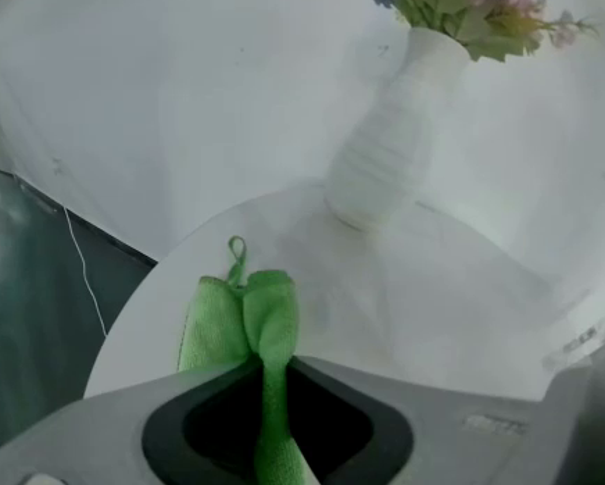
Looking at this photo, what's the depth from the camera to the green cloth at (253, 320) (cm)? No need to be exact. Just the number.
10
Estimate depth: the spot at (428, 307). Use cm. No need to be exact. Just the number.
19
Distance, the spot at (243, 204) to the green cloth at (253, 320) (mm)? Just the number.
133
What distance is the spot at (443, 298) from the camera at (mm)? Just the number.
206
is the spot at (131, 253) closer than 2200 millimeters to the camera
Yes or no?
yes
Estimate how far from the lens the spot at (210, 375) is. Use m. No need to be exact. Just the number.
0.07
